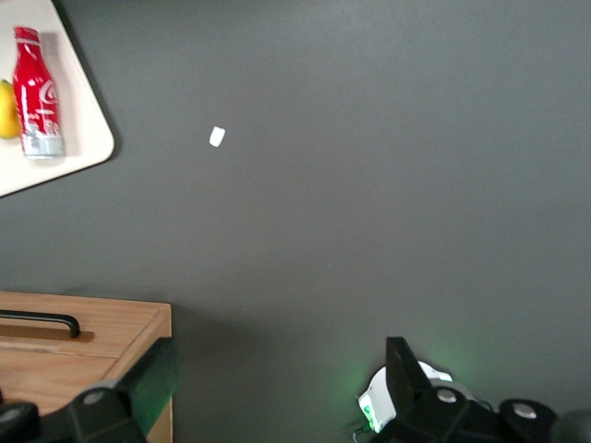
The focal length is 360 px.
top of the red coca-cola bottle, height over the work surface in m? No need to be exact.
0.05 m
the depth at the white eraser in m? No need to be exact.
0.59 m
